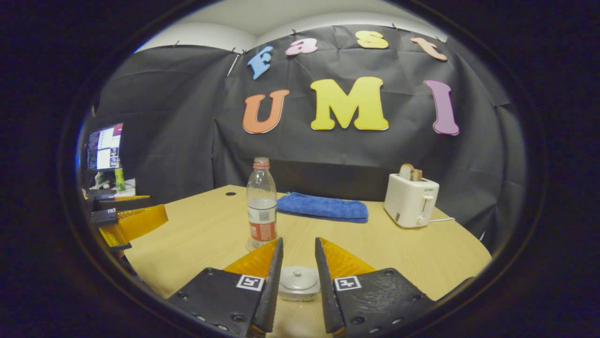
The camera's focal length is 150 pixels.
Depth of point 410,225 from the viewer?
Options: 37.4cm | 80.7cm | 17.4cm | 8.0cm
Answer: 37.4cm
Depth of point 333,257 from the viewer?
Options: 3.5cm | 10.7cm | 18.7cm | 6.1cm
Answer: 10.7cm
Depth of point 374,128 from the viewer?
Options: 58.7cm | 82.7cm | 163.7cm | 116.3cm
Answer: 58.7cm
Depth of point 286,174 from the viewer?
Options: 142.0cm | 81.8cm
Answer: 81.8cm
Depth of point 288,226 from the viewer?
Options: 23.3cm | 43.0cm
Answer: 43.0cm
Depth of point 228,186 from the viewer?
Options: 89.4cm | 148.2cm | 53.9cm | 245.6cm
Answer: 89.4cm
Calculate the distance from point 333,257 to point 374,128.
Options: 33.7cm | 66.5cm | 17.1cm | 8.7cm
Answer: 66.5cm
Give me the range from the camera to point 187,106.
Options: 49.4cm | 31.4cm | 77.5cm | 121.8cm
Answer: 77.5cm
